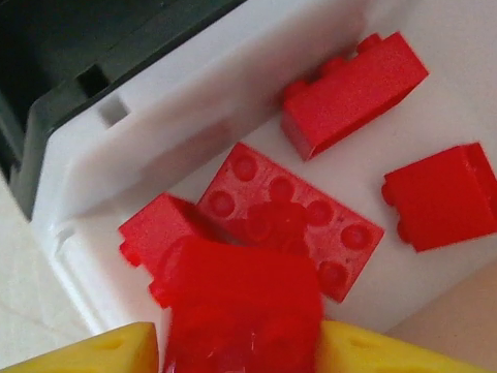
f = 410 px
- In a 1x2 grid whose cells are indexed by increasing x, which cell contains the white bin @ (152, 137), column 1 or column 0?
A) column 1
B) column 0
- B
- The white bin @ (152, 137) should sit in the middle of the final image. Adding canvas is not allowed, only trimming: which side, right or left?
A) right
B) left
- A
